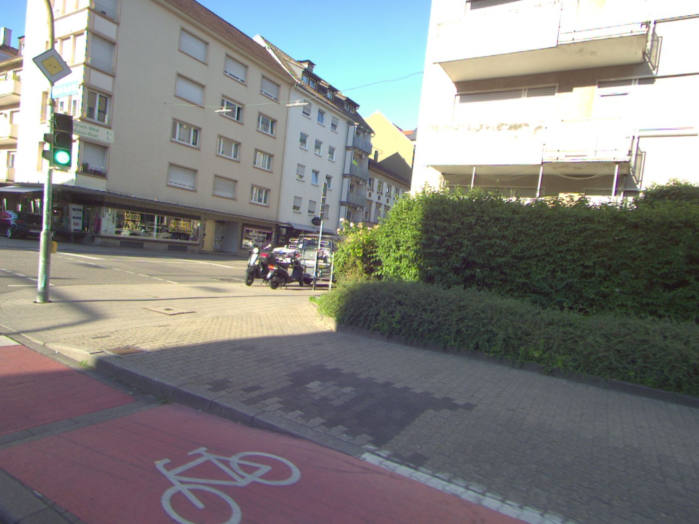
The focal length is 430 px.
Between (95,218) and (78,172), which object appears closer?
(78,172)

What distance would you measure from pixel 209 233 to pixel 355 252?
24714mm

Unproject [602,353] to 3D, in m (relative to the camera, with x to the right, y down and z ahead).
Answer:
(3.28, 1.14, 5.52)

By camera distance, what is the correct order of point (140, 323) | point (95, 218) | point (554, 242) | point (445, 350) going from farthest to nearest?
point (95, 218) > point (554, 242) > point (140, 323) > point (445, 350)

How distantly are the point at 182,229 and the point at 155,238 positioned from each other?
2.80 m

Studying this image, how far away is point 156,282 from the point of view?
12222 millimetres

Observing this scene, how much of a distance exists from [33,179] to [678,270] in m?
30.9

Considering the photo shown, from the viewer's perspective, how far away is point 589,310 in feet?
24.8

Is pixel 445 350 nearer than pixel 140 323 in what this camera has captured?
Yes

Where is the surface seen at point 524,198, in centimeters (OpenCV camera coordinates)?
(408, -143, 1008)

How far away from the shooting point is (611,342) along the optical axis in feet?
18.7

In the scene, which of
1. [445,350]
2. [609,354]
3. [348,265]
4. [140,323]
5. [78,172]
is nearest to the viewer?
[609,354]

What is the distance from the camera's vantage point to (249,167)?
33998 mm

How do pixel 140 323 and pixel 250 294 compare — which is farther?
pixel 250 294

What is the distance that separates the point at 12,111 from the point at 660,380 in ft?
131

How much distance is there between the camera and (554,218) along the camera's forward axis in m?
8.01

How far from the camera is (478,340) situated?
20.1 feet

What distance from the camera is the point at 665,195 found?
8.92m

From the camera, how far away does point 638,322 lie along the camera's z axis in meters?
6.14

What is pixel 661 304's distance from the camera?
7001 mm

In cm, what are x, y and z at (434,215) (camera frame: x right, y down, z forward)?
(181, -94, 921)

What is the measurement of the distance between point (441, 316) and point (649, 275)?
3593 millimetres

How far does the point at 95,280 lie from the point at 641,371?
1170 cm
